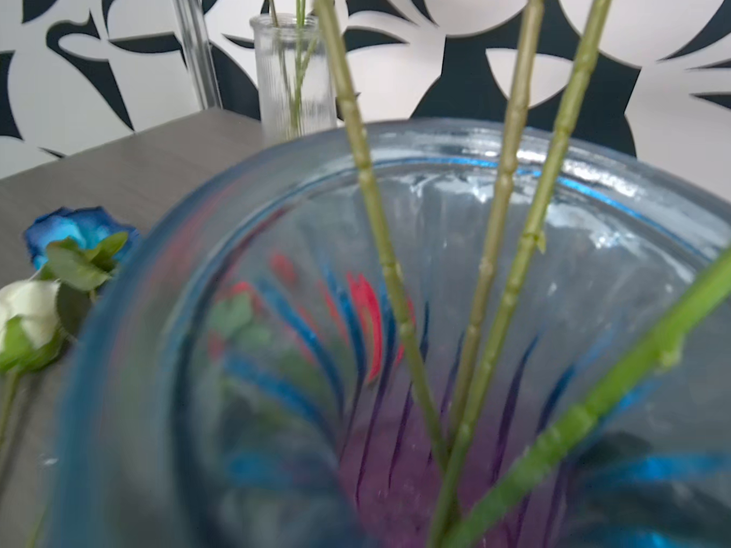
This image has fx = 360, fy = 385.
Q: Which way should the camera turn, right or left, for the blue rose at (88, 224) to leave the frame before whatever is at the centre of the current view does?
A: Right
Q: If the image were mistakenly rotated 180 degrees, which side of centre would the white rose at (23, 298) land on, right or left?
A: Right
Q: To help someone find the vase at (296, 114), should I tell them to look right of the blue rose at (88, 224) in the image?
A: Yes
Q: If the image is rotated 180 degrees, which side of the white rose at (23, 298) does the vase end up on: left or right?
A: Left
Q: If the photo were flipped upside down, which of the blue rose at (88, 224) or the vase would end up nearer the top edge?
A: The blue rose
